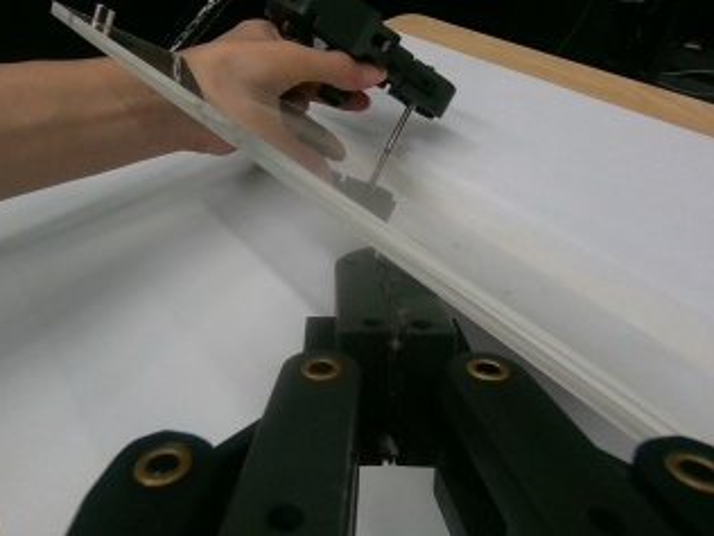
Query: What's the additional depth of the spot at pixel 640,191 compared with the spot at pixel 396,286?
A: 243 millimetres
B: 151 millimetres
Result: A
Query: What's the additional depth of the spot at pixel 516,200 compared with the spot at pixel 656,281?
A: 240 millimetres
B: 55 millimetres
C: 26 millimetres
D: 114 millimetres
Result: B
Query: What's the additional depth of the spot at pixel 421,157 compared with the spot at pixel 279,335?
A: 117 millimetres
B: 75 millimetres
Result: A
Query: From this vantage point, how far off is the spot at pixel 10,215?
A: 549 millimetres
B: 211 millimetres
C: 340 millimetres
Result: C
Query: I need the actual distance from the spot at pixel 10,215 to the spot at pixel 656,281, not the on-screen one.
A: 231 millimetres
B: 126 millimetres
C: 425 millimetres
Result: C
